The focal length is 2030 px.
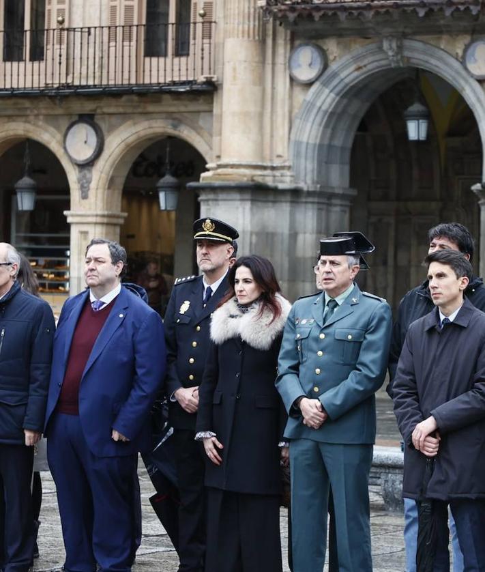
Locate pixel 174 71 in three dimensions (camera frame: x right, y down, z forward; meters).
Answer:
(-1.04, -3.29, 31.09)

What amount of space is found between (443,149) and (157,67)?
6005 mm

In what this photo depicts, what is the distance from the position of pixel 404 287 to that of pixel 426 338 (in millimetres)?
24933

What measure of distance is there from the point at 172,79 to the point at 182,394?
19.6 meters

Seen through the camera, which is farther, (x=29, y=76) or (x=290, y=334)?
(x=29, y=76)

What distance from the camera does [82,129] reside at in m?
32.3

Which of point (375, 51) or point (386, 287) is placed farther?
point (386, 287)

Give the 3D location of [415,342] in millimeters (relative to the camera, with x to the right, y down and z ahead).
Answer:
(911, 296, 10652)

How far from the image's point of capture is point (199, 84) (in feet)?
98.8

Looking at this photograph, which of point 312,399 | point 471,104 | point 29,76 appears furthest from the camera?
point 29,76

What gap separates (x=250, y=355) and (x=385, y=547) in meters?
2.93

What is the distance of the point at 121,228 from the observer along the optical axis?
3718 cm

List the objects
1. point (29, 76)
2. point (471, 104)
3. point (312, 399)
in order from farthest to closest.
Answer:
point (29, 76), point (471, 104), point (312, 399)

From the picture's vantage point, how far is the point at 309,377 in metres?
11.0

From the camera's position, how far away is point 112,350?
1181 cm

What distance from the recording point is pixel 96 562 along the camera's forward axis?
12060mm

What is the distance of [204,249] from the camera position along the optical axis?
12.2 m

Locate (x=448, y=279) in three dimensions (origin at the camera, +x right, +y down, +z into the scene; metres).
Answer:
(1.07, -0.03, 10.53)

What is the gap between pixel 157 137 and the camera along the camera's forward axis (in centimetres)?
3210

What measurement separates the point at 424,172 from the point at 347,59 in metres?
6.88

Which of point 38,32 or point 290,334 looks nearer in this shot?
point 290,334

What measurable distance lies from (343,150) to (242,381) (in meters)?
18.9

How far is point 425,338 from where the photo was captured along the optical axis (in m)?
10.6
